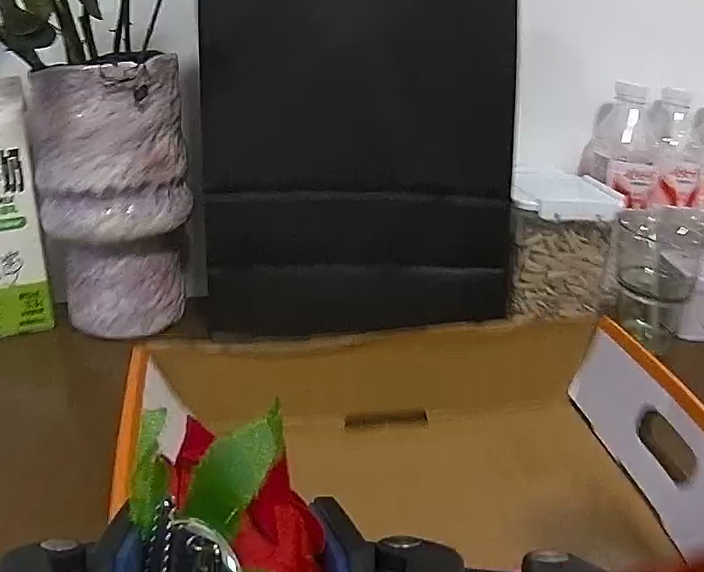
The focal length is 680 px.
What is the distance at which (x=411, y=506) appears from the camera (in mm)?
391

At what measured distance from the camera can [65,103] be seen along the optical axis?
0.486 metres

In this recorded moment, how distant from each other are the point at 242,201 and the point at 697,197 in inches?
18.65

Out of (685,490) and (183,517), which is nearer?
(183,517)

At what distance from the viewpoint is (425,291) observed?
0.590 metres

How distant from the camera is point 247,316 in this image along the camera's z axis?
1.902ft

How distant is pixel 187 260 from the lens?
62.3 cm

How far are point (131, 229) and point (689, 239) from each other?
21.79 inches

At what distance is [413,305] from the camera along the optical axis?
1.945 feet

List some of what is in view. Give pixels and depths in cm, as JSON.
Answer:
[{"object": "black paper bag", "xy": [357, 140], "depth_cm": 54.3}, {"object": "artificial rose", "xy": [266, 548], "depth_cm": 13.6}, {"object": "open cardboard box", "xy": [421, 376], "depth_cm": 46.6}, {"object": "milk carton", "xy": [3, 212], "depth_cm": 53.7}]

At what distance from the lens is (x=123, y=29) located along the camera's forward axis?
1.557ft

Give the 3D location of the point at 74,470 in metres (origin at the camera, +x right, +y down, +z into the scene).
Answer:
(-0.179, 0.120, 0.403)

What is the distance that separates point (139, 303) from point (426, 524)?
0.326 m

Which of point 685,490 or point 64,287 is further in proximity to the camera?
point 64,287

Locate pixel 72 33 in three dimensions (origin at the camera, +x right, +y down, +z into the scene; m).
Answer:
(-0.208, -0.201, 0.468)

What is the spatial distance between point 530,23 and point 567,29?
0.041 meters

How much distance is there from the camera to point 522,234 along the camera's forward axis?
23.18 inches

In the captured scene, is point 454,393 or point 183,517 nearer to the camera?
point 183,517
